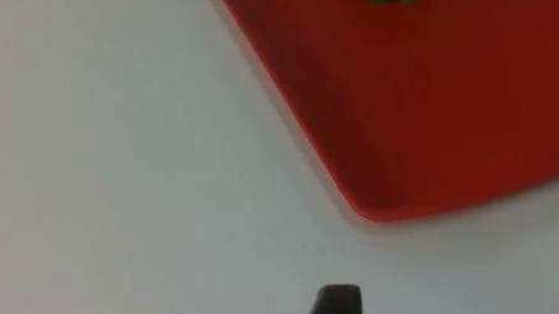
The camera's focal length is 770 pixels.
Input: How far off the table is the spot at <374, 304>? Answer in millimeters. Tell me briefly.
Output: Relative to the table, the height of the spot at <374, 304> is 0 mm.
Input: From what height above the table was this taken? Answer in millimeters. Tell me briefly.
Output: The camera is 390 mm above the table.
